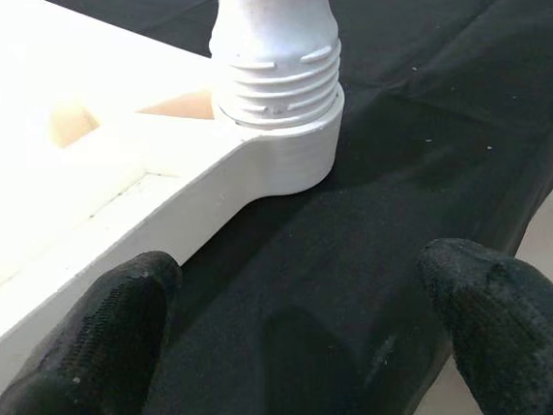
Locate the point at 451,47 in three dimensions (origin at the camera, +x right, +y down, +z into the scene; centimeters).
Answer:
(14.9, -13.6, 33.6)

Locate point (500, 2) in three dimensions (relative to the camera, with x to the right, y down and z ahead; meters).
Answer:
(0.220, -0.202, 0.388)

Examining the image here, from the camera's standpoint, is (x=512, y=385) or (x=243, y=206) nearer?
(x=512, y=385)

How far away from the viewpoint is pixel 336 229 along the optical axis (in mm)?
208

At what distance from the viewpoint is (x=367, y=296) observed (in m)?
0.183

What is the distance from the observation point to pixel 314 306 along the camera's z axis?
0.592 feet

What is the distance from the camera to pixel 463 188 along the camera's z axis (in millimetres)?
226

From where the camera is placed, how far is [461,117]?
0.888ft

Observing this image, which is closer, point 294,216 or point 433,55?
point 294,216

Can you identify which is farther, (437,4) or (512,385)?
(437,4)

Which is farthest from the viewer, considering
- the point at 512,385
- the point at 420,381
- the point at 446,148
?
the point at 446,148

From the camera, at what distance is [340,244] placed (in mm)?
202

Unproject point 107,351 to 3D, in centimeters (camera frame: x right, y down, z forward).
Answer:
(-2.9, 2.4, 6.6)

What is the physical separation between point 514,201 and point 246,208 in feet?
0.498

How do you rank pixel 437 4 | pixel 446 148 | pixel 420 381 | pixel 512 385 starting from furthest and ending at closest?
1. pixel 437 4
2. pixel 446 148
3. pixel 420 381
4. pixel 512 385

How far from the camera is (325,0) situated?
0.559 ft

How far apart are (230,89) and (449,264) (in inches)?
5.08

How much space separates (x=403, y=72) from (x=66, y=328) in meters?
0.308

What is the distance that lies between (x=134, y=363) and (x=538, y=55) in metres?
0.381

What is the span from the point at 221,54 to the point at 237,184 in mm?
61

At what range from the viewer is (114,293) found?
74 millimetres

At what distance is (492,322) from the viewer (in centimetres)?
7.3

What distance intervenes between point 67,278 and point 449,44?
1.129ft
